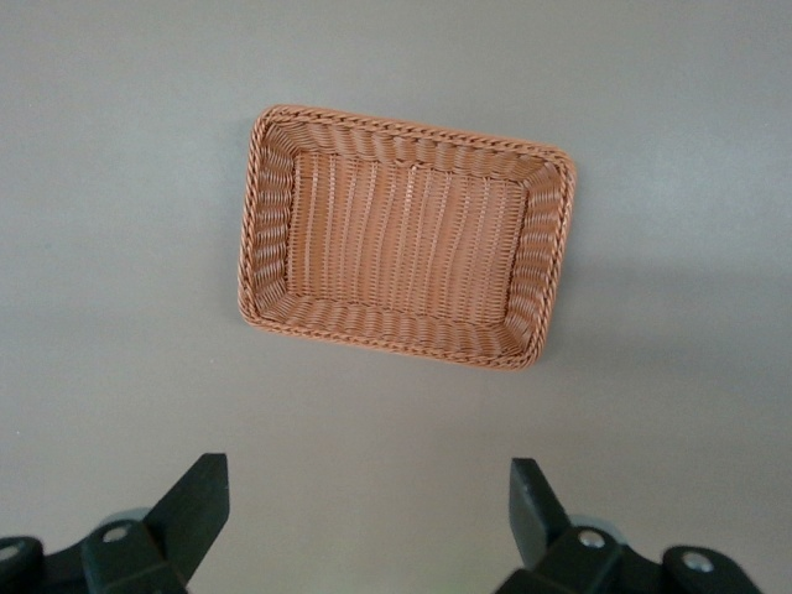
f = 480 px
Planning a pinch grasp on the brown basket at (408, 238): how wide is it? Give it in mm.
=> roughly 243 mm
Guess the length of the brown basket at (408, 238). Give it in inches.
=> It comes to about 13.6 in.
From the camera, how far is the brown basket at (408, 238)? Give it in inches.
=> About 22.5 in from the camera.
